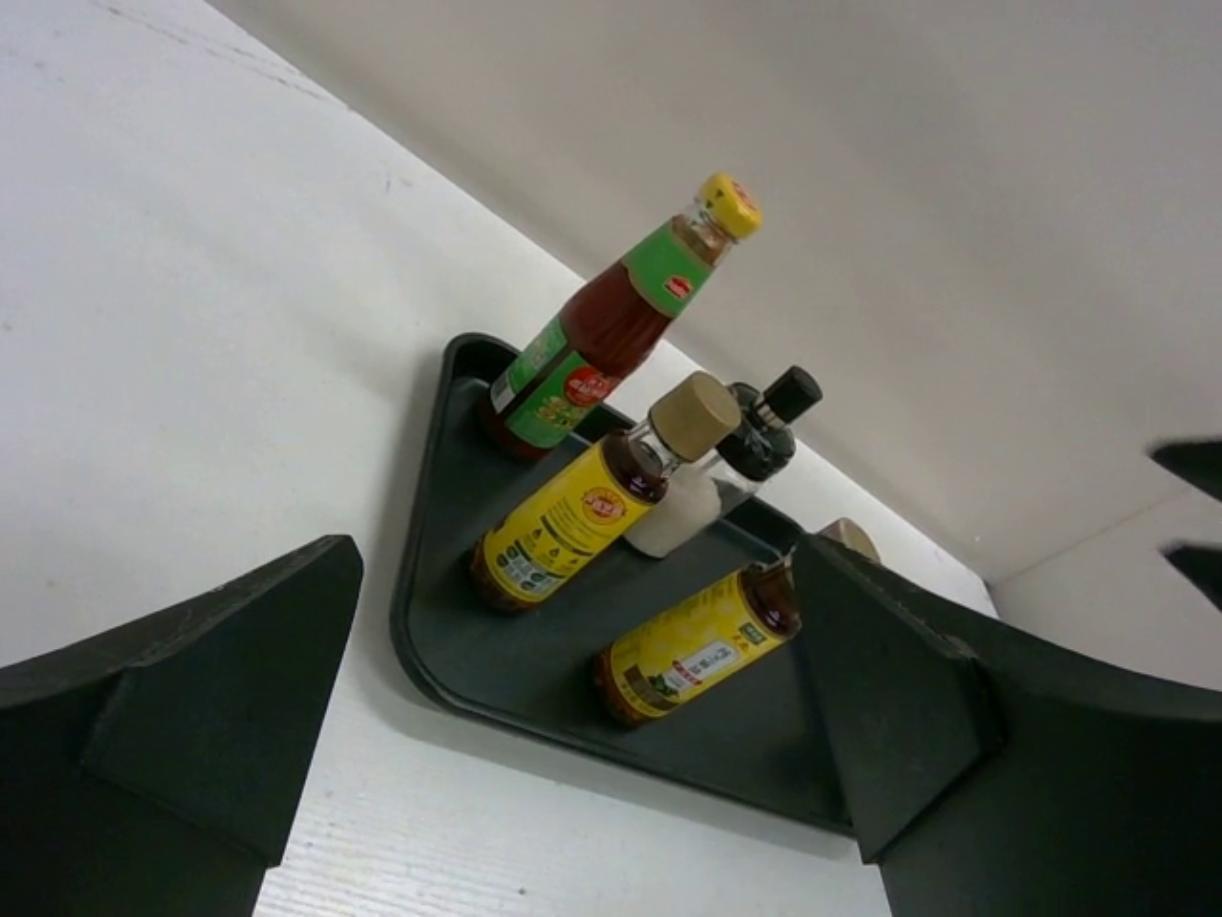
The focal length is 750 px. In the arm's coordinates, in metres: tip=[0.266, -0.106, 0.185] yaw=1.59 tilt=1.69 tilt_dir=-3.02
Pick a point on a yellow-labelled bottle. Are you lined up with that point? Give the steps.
Yellow-labelled bottle: pixel (569, 520)
Going straight down, the gripper lands at: (229, 828)
Offset right in the image ≈ 0.071 m
Offset up in the image ≈ 0.125 m
Image right, in the arm's axes = (cos(yaw), sin(yaw)) = (cos(1.59), sin(1.59)) = (-0.019, 1.000)
Image up, in the arm's axes = (-sin(yaw), cos(yaw)) = (-1.000, -0.019)
Move = offset right × image right + offset up × image up = 0.071 × (-0.019, 1.000) + 0.125 × (-1.000, -0.019) = (-0.126, 0.069) m
New position = tip + move = (0.266, -0.106) + (-0.126, 0.069) = (0.140, -0.037) m
Length of the move = √((-0.126)² + 0.069²) = 0.144 m
Lined up (within 0.02 m)? 0.144 ≥ 0.02, so no
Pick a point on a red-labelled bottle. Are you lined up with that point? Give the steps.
Red-labelled bottle: pixel (613, 323)
Going straight down, the gripper lands at: (229, 828)
Offset right in the image ≈ 0.063 m
Offset up in the image ≈ 0.229 m
Image right, in the arm's axes = (cos(yaw), sin(yaw)) = (cos(1.59), sin(1.59)) = (-0.019, 1.000)
Image up, in the arm's axes = (-sin(yaw), cos(yaw)) = (-1.000, -0.019)
Move = offset right × image right + offset up × image up = 0.063 × (-0.019, 1.000) + 0.229 × (-1.000, -0.019) = (-0.230, 0.059) m
New position = tip + move = (0.266, -0.106) + (-0.230, 0.059) = (0.036, -0.047) m
Length of the move = √((-0.230)² + 0.059²) = 0.237 m
Lined up (within 0.02 m)? 0.237 ≥ 0.02, so no
